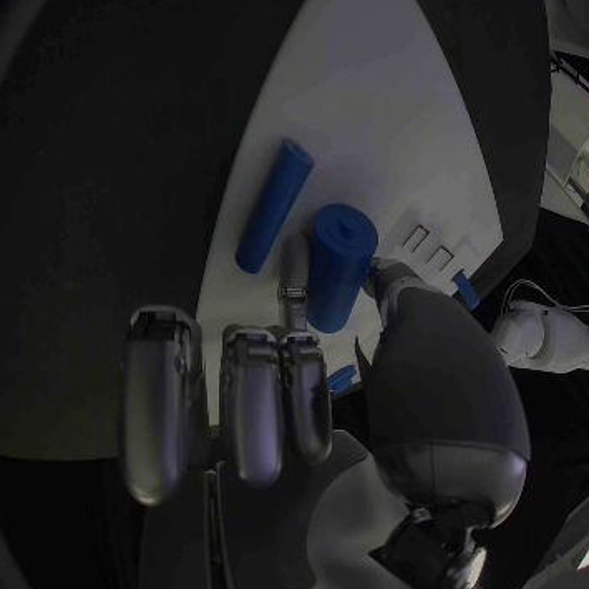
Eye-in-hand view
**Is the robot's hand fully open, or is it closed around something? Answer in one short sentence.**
It is partly closed, with a finger and thumb around a thick blue cylinder.

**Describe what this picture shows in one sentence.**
A robotic hand with grey metallic fingers reaches over a white board on a dark table, with a thick blue cylinder between its finger and thumb and a thinner blue cylinder lying nearby.

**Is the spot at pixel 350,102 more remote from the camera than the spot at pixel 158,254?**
no

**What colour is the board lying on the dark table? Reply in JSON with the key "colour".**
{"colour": "white"}

